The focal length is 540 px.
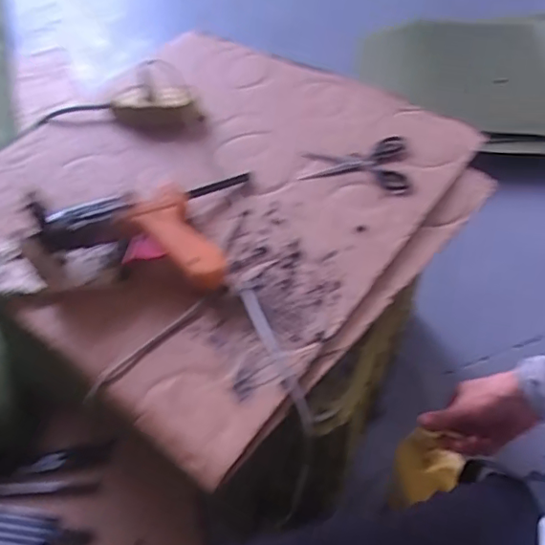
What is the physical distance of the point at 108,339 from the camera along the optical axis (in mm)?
576

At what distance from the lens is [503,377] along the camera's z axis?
1.789ft

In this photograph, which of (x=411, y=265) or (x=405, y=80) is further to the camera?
(x=405, y=80)

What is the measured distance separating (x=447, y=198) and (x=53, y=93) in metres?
1.133

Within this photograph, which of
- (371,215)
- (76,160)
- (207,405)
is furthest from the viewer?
(76,160)

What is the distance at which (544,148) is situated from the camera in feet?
3.733

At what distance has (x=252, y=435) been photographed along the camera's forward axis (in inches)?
19.51

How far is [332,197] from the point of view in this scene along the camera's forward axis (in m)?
0.663

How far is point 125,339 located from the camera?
22.62 inches

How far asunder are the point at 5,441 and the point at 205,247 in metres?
0.499

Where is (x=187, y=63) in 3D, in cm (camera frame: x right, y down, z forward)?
(-12.1, -30.0, 77.1)

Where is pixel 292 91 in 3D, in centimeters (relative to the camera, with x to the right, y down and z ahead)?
(2.9, -27.0, 80.2)

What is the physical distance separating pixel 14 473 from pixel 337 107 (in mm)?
731

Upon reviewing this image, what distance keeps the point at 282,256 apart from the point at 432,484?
29.9 cm

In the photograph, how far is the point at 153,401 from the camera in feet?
1.707

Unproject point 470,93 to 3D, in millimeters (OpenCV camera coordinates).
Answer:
(512, -463, 1387)

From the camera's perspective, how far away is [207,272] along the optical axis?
1.870 feet

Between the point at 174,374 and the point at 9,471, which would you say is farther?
the point at 9,471

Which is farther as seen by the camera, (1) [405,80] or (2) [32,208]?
(1) [405,80]

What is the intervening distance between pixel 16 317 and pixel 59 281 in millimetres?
60

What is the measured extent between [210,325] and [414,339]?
0.447 meters

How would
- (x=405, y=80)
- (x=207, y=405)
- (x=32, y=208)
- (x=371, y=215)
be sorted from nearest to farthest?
(x=207, y=405)
(x=32, y=208)
(x=371, y=215)
(x=405, y=80)

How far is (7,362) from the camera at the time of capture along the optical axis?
82.1 cm
